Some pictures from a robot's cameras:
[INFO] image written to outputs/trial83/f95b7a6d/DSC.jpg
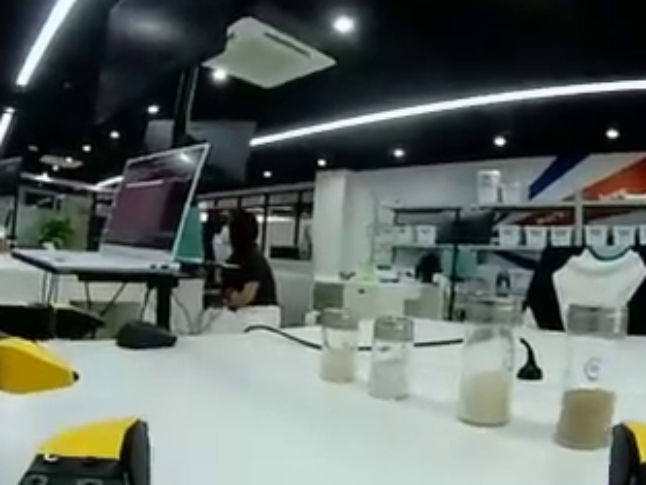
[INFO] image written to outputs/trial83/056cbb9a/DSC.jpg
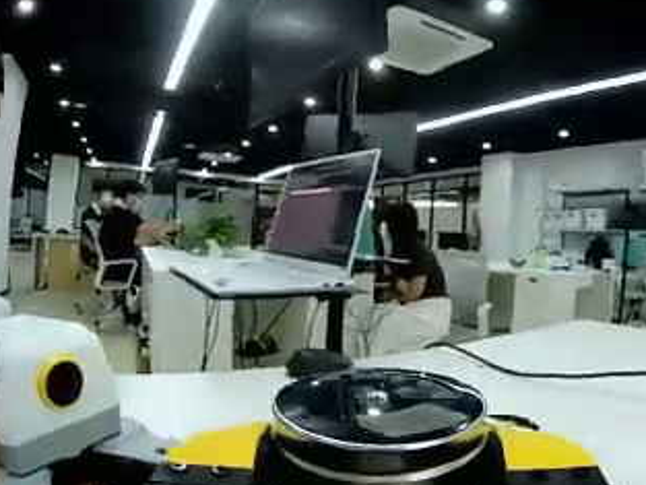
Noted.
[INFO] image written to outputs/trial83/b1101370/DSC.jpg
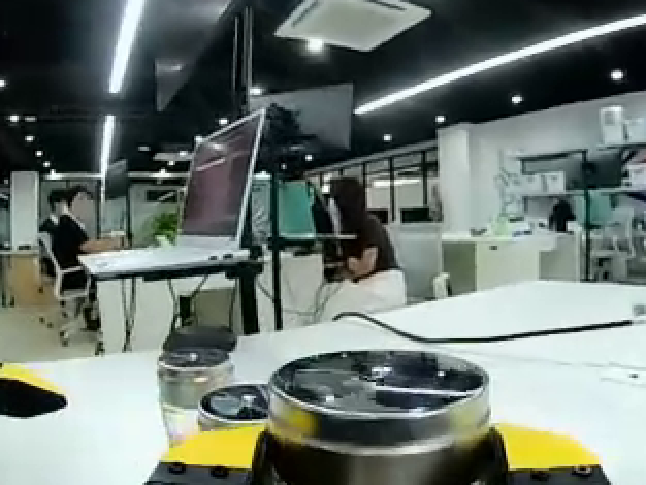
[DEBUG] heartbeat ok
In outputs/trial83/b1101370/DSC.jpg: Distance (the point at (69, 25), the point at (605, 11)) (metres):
4.94
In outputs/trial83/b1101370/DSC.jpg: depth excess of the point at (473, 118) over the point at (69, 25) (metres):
2.21
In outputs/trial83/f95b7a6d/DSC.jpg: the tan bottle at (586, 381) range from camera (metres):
0.29
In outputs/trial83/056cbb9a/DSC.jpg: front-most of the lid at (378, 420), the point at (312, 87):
lid at (378, 420)
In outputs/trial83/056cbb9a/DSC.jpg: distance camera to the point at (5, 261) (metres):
4.14
